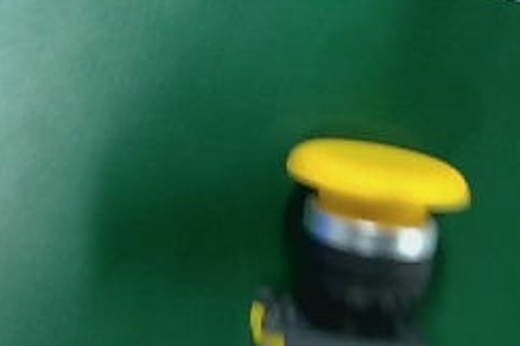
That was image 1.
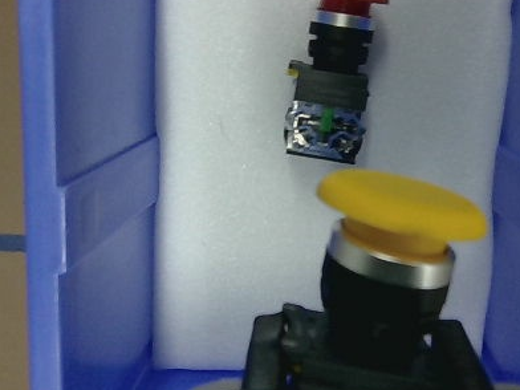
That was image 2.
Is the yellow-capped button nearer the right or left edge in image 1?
Right
